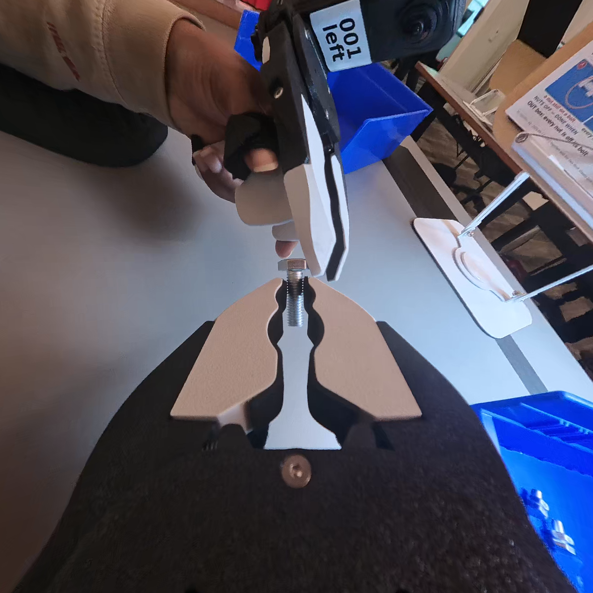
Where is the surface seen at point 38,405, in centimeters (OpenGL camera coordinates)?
(-14.6, -6.1, -14.0)

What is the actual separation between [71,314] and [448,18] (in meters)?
0.284

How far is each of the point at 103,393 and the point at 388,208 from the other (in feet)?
1.438

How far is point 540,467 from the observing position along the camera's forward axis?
264 millimetres

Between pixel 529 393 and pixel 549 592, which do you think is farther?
pixel 529 393

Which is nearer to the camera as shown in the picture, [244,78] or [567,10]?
[244,78]

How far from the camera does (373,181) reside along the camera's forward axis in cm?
44.7

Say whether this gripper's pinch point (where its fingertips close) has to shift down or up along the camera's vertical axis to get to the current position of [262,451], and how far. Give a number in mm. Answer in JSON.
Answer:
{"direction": "down", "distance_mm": 41}

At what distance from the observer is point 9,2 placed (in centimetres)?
15.6

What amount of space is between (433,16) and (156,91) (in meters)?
0.174

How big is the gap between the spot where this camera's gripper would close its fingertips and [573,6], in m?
2.105

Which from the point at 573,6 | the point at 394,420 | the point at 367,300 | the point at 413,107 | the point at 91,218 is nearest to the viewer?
the point at 394,420

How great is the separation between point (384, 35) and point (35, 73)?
25.8 cm

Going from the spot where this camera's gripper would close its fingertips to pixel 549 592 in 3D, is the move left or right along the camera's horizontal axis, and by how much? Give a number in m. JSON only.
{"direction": "right", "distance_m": 0.039}

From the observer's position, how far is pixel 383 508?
45 millimetres

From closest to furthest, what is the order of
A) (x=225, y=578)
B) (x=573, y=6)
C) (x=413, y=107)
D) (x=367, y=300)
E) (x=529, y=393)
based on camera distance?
(x=225, y=578)
(x=367, y=300)
(x=529, y=393)
(x=413, y=107)
(x=573, y=6)

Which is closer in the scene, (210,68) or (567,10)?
(210,68)

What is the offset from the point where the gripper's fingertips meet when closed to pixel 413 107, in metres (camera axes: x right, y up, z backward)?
(0.220, 0.347, -0.324)

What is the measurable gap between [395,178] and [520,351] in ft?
1.188

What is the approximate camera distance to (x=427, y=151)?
10.433 feet

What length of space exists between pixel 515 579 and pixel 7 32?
343 millimetres

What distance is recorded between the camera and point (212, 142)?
0.623 feet

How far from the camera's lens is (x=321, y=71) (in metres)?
0.166

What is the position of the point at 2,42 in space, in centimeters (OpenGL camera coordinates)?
(-20.6, 17.7, -17.4)

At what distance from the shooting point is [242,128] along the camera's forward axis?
139 millimetres

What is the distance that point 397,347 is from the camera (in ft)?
0.275

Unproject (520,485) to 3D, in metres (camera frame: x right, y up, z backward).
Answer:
(0.219, -0.184, -0.243)
